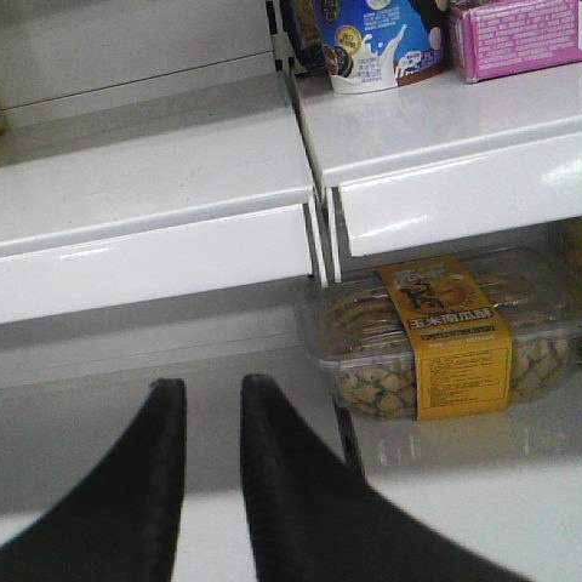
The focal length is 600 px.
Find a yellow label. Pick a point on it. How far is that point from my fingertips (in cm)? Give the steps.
Where the fingertips would meet: at (206, 421), depth ≈ 12.0 cm
Yellow label: at (458, 336), depth ≈ 46.7 cm
Forward = object depth − fingertip depth = 46.7 − 12.0 = 34.7 cm
Right of the fingertips ≈ 19.6 cm
Down from the fingertips ≈ 2.0 cm
Straight-line distance = √(forward² + right² + down²) = √(34.7² + 19.6² + 2.0²) = 39.9 cm
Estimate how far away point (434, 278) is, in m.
0.550
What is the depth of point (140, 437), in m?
0.091
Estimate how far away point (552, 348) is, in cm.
47.2
